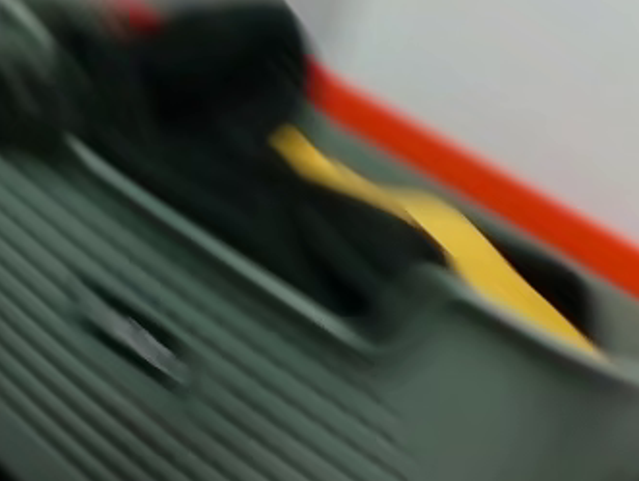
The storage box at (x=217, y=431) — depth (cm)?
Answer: 46.1
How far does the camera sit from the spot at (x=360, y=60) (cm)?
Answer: 79.6
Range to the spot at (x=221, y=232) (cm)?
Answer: 45.5
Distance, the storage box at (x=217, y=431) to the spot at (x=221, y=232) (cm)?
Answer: 7.8
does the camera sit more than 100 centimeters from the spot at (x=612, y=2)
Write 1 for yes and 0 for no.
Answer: 0
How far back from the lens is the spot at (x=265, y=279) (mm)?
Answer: 438
